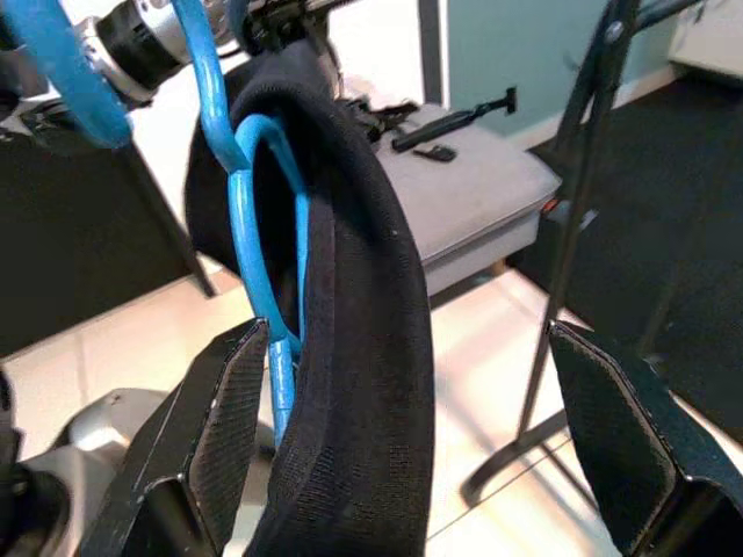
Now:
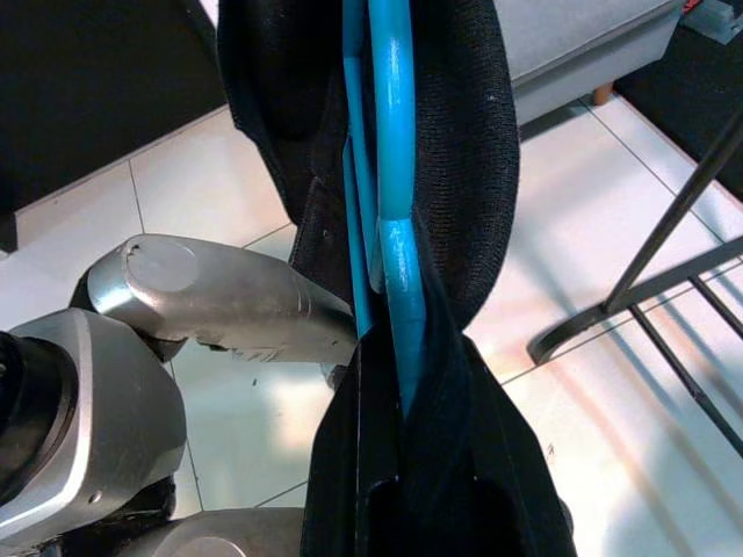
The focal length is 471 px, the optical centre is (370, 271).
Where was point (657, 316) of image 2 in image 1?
[568, 452]
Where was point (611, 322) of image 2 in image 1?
[529, 459]
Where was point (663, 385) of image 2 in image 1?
[582, 518]
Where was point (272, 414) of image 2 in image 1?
out of view
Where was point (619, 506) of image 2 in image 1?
out of view
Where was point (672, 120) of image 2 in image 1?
[555, 285]
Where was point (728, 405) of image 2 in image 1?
hidden
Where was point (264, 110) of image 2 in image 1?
moved
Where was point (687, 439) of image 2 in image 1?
out of view
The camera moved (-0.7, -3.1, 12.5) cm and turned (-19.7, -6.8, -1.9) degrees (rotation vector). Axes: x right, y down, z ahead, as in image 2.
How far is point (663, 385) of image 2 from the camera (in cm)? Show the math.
In image 1: (582, 518)
Lens distortion: small
With the camera's turn undone = (582, 518) rotated by (19.7, 6.8, 1.9) degrees = (619, 352)
Shift in x = 619 - 663 = -44 px
Pixels from centre = 619 - 370 = 249 px
Depth = (focal length * move right - pixels from centre * move ahead) / shift = (471 * (-0.7) - 249 * 12.5) / (-44) = (-329.7 - 3112.5) / (-44) = -3442.2 / (-44) = 78.2 cm
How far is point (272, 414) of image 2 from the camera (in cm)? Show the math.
In image 1: out of view, so can't triangulate
Estimated depth: about 88.4 cm
